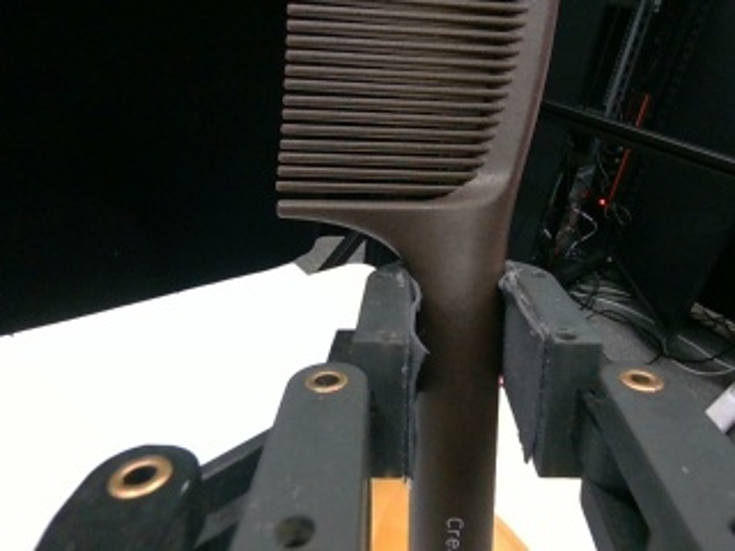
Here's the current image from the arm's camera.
Please compute the straight-line distance between point (644,315) and point (607,134). Answer in cm. Answer in JSON.
Answer: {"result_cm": 98.4}
Estimate the camera's range to point (607,134). Answer in cm. Answer in JSON.
Answer: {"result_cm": 94.3}
What depth would a depth sensor at the camera report for point (304,60) (cm)? Answer in JSON.
Answer: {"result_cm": 9.3}
